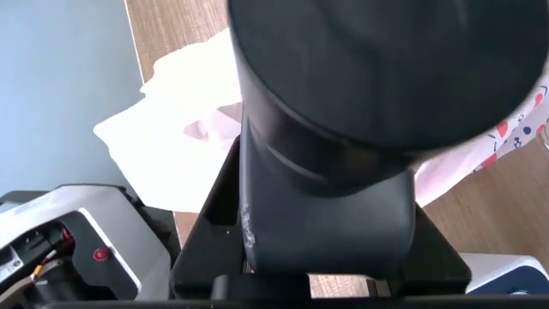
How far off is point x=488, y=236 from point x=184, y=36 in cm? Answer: About 35.4 centimeters
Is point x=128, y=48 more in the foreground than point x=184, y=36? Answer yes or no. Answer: No
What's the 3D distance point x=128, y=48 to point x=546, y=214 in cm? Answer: About 125.5 centimeters
